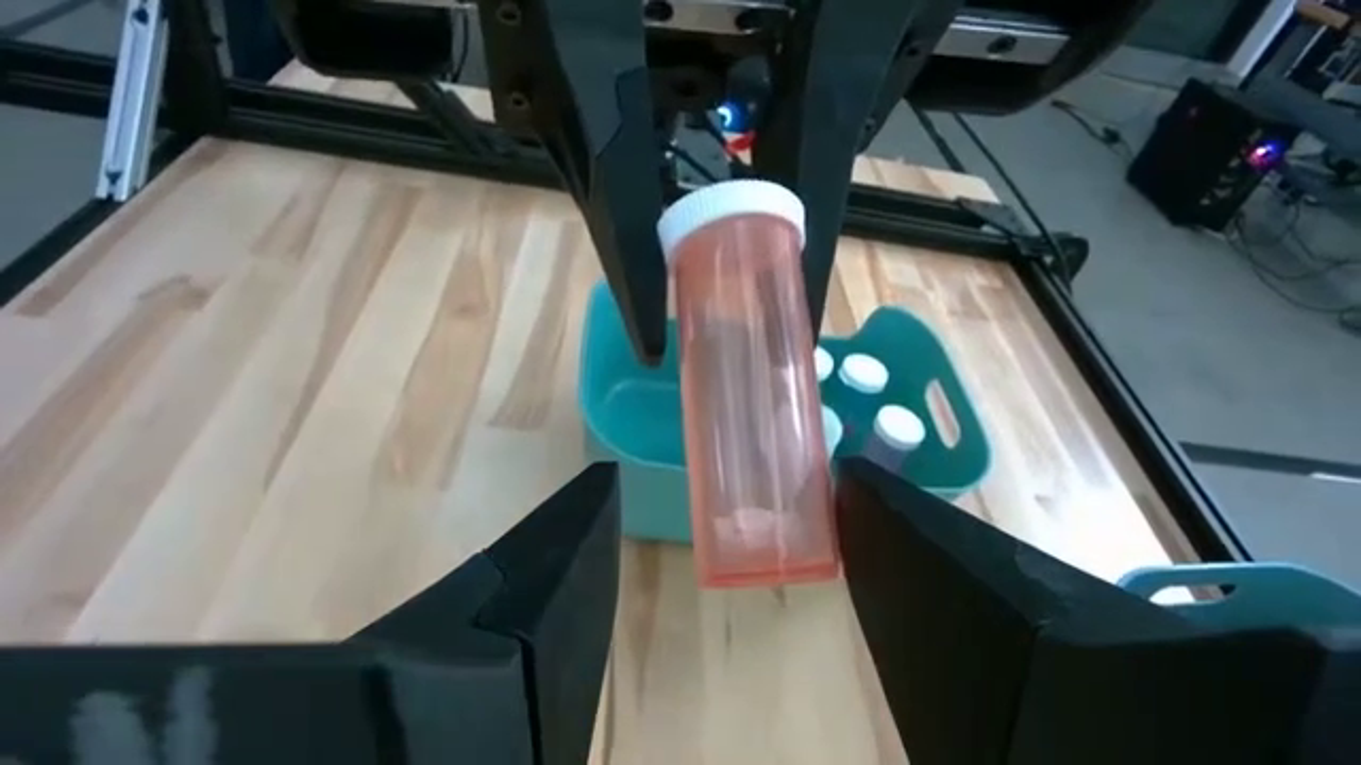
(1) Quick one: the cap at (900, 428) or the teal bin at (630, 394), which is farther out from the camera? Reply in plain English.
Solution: The teal bin, I'd say.
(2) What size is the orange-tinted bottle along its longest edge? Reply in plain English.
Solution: 62 millimetres.
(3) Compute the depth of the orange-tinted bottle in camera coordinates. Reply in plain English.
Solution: It's 111 millimetres away.
